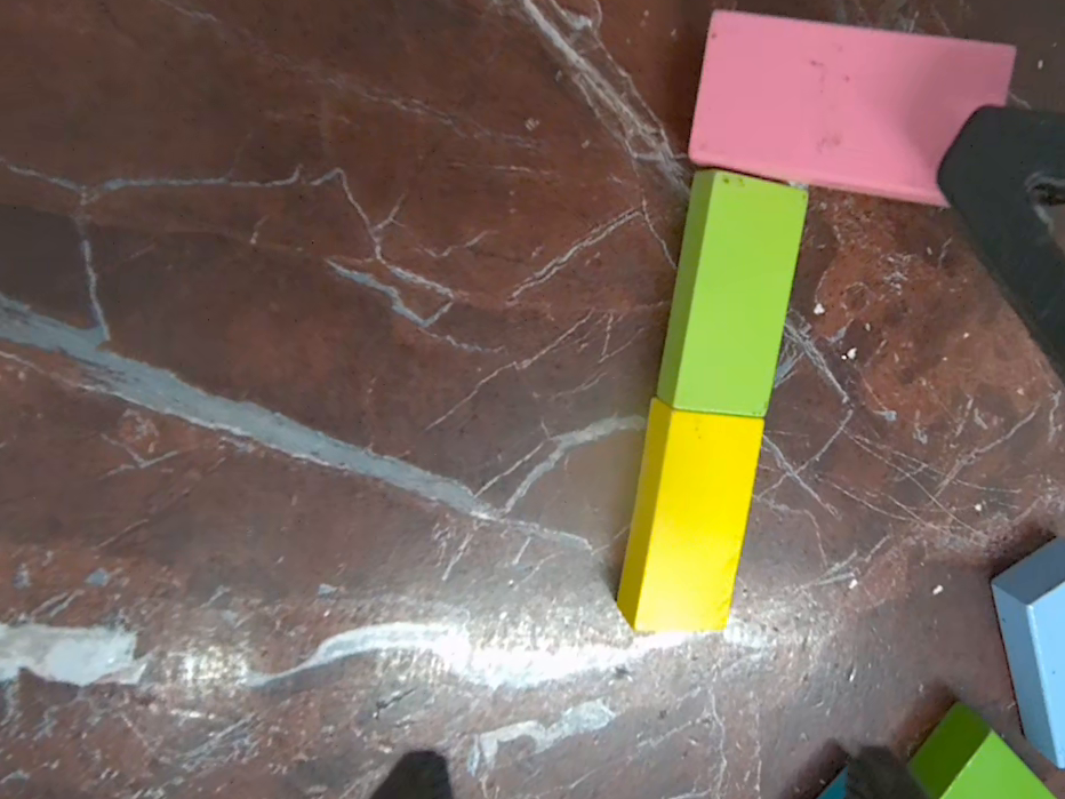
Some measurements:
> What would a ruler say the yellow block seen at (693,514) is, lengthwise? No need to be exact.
5 centimetres.
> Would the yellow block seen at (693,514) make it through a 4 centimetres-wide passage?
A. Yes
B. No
A
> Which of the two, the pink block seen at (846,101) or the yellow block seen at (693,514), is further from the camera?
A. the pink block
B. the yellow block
B
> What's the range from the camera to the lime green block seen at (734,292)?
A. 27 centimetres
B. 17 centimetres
B
